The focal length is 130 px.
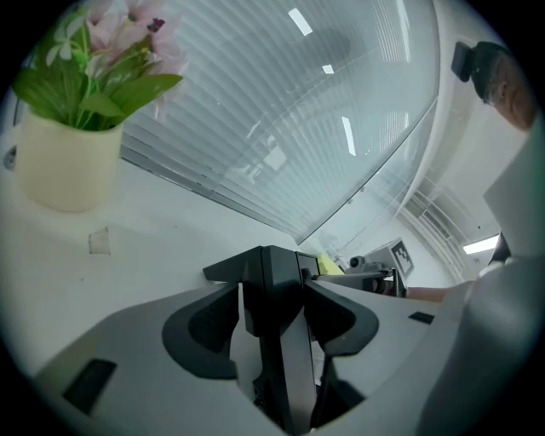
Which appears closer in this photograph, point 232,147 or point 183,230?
point 183,230

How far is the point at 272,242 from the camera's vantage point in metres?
0.393

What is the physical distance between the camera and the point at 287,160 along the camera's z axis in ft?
1.107

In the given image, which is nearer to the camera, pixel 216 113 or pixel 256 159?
pixel 216 113

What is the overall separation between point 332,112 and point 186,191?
0.412m

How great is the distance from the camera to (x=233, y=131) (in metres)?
0.230

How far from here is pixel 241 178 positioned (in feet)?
1.043

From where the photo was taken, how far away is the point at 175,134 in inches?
7.18

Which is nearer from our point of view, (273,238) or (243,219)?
(243,219)

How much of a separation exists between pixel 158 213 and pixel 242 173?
0.210m

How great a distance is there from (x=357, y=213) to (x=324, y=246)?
0.358 meters

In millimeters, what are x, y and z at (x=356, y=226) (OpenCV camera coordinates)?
(755, 70, 1047)

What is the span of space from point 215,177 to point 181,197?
4.07 inches

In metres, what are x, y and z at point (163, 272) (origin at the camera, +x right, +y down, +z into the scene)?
(-0.126, 0.062, 0.116)

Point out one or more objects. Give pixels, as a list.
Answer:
- telephone (281, 340)
- flower pot (63, 162)

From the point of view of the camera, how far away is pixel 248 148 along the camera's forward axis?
271 millimetres

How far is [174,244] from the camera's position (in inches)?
5.90

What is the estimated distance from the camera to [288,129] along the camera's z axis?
273mm
